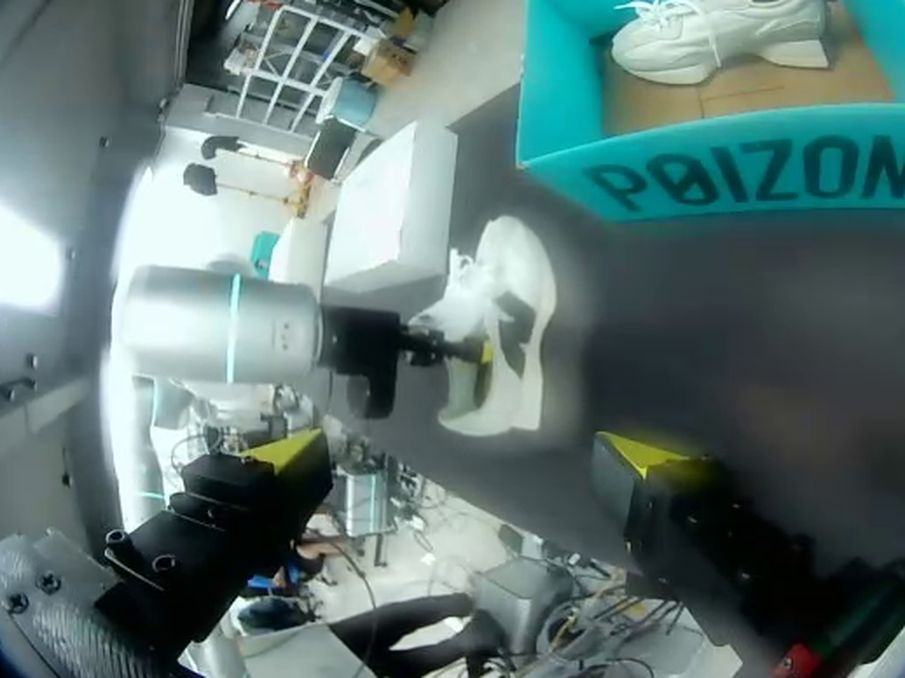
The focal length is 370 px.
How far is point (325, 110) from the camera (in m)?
3.253
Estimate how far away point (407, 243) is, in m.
0.603
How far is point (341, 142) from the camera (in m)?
1.640
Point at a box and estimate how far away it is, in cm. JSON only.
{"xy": [390, 63], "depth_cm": 269.0}
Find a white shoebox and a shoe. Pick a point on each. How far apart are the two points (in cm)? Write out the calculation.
White shoebox: pixel (390, 240), depth ≈ 62.0 cm
Shoe: pixel (514, 255), depth ≈ 45.2 cm
Offset across the image ≈ 19.6 cm
Depth offset = 62.0 - 45.2 = 16.8 cm
Straight-line distance = √(offset across the image² + depth offset²) = √(19.6² + 16.8²) = 25.8 cm
